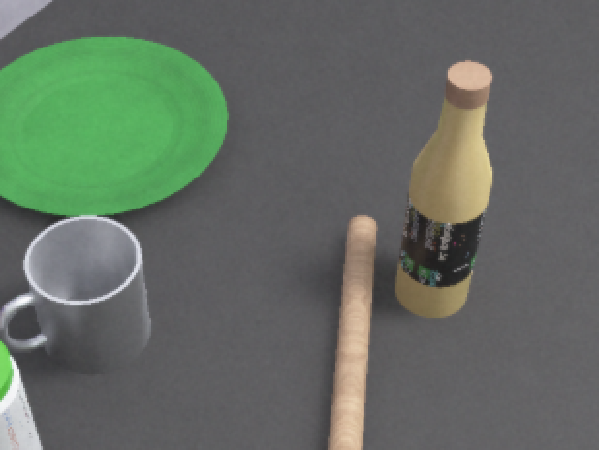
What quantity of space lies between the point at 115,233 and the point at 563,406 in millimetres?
375

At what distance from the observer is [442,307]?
923 millimetres

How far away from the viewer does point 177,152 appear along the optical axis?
1048 millimetres

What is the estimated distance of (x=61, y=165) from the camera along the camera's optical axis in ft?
3.41

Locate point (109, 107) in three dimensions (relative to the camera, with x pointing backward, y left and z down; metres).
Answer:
(-1.095, 0.185, -0.114)

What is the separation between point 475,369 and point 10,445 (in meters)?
0.37

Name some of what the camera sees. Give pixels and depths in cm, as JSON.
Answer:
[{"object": "bottle", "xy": [446, 200], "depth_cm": 83.2}, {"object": "hammer", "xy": [346, 449], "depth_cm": 81.6}, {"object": "plate", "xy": [95, 127], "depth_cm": 107.6}]

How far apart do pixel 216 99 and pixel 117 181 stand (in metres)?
0.13

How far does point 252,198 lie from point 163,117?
0.14 metres

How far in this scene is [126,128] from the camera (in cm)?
107.5

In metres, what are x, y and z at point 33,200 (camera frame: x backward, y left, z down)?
(-0.995, 0.237, -0.022)

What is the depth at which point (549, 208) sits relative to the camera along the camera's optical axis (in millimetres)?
1021

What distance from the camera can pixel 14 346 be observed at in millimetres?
860

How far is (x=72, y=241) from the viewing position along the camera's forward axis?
35.11 inches

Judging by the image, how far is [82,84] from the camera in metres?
1.12
